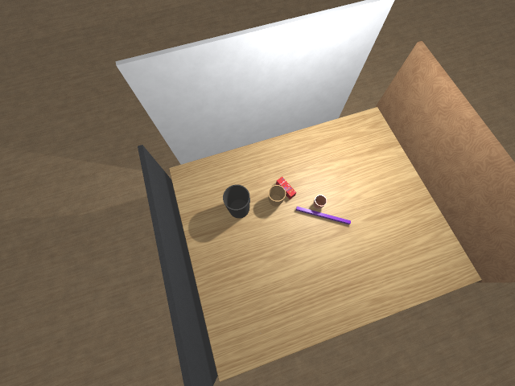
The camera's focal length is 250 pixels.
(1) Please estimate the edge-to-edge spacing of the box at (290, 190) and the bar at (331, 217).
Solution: About 45 millimetres.
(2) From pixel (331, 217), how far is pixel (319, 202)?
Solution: About 84 millimetres.
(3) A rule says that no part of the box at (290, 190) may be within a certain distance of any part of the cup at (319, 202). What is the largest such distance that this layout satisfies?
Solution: About 81 millimetres.
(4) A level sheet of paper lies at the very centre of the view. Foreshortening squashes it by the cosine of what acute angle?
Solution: About 20 degrees.
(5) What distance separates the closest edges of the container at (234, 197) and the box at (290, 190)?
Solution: About 152 millimetres.
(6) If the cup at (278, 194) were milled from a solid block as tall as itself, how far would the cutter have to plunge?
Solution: About 94 millimetres.
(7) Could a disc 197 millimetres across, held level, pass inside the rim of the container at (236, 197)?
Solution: Nope.
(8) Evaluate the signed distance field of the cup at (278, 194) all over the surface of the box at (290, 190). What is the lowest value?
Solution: About 18 millimetres.
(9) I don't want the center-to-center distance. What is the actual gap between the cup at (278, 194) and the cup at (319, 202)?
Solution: About 125 millimetres.
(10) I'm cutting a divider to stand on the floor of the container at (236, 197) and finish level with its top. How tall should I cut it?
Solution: About 149 millimetres.
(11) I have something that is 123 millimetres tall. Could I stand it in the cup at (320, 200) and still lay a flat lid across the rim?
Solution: Nope.
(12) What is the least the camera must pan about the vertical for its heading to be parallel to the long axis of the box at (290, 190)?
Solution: About 37 degrees.
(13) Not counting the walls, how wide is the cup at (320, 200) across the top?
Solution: About 45 millimetres.
